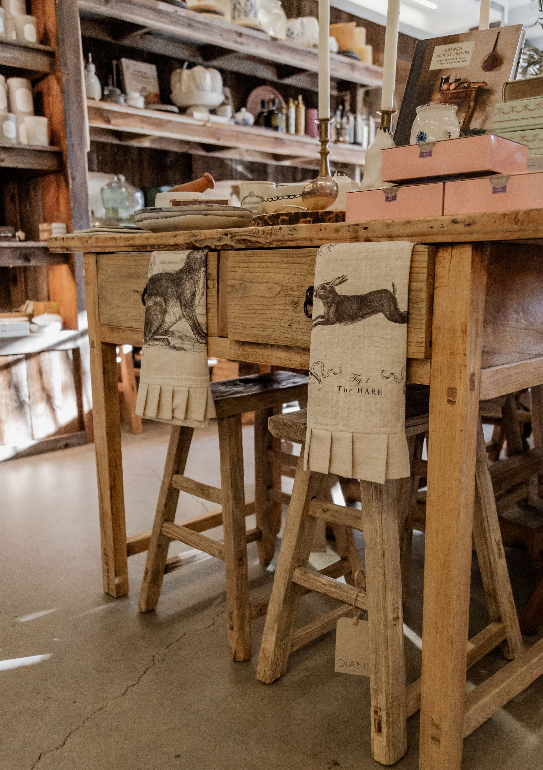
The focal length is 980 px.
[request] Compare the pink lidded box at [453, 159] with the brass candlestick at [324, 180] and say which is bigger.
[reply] The pink lidded box.
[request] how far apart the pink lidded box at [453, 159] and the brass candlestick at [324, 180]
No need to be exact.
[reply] ~0.4 m
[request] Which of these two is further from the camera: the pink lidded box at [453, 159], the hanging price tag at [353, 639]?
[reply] The hanging price tag, it's more distant.
